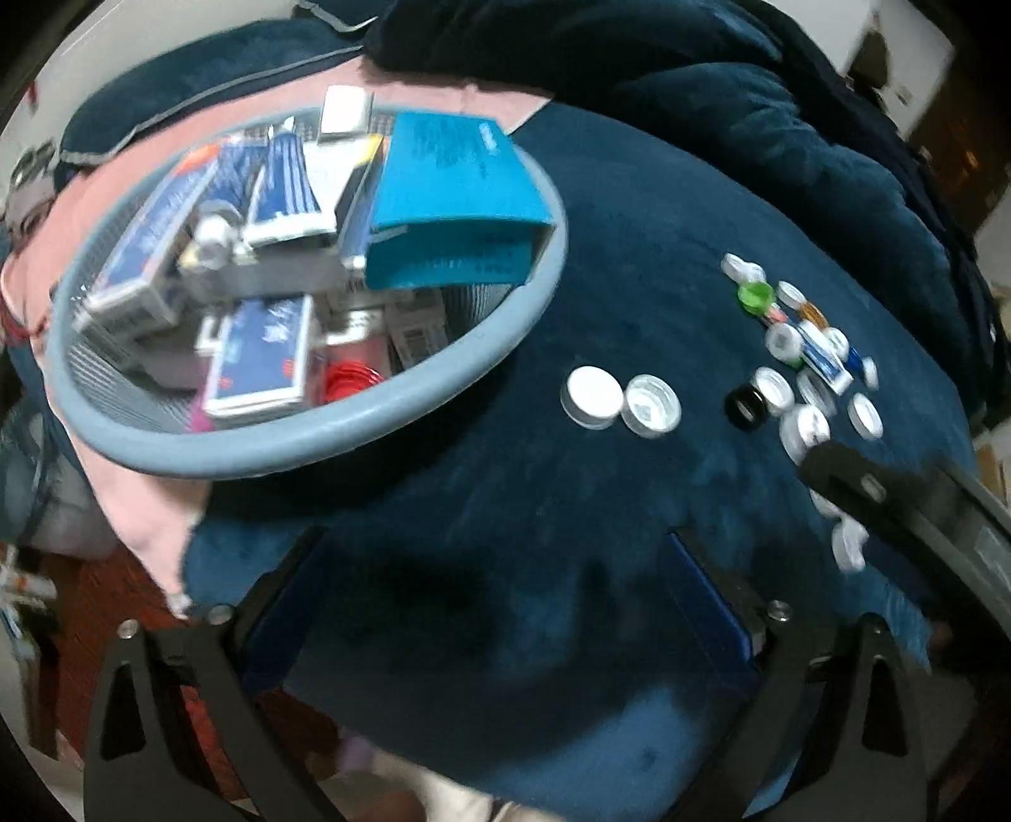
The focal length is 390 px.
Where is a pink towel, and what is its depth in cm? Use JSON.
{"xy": [181, 503], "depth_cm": 13.9}
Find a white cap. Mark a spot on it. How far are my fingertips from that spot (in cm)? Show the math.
Where the fingertips would meet: pixel (504, 523), depth ≈ 13.1 cm
White cap: pixel (591, 395), depth ≈ 18.4 cm
Forward = object depth − fingertip depth = 18.4 − 13.1 = 5.3 cm
Right of the fingertips ≈ 4.2 cm
Down from the fingertips ≈ -4.7 cm
Distance = √(forward² + right² + down²) = √(5.3² + 4.2² + (-4.7)²) = 8.2 cm
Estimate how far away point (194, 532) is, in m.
0.14
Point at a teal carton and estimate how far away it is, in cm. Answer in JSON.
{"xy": [461, 212], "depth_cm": 10.1}
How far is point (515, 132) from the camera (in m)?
0.37
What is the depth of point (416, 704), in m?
0.12
